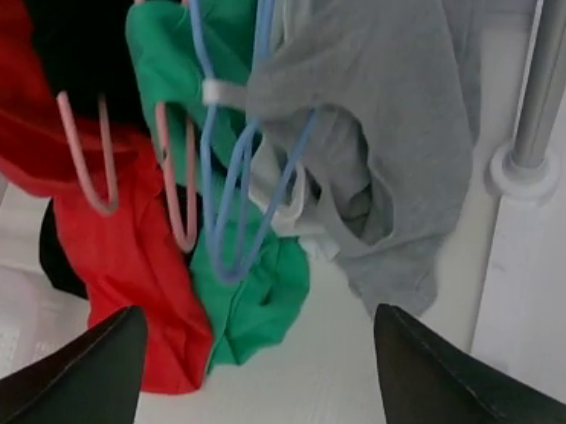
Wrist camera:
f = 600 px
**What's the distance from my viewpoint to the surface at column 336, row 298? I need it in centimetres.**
Depth: 52.3 centimetres.

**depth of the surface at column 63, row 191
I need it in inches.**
Roughly 17.0 inches from the viewpoint.

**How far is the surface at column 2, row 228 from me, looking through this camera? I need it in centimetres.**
It's about 61.1 centimetres away.

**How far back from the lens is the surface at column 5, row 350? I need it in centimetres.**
55.5 centimetres or so.

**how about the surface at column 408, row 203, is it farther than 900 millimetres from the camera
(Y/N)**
N.

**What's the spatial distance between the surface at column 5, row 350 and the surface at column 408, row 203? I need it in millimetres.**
Roughly 401 millimetres in a straight line.

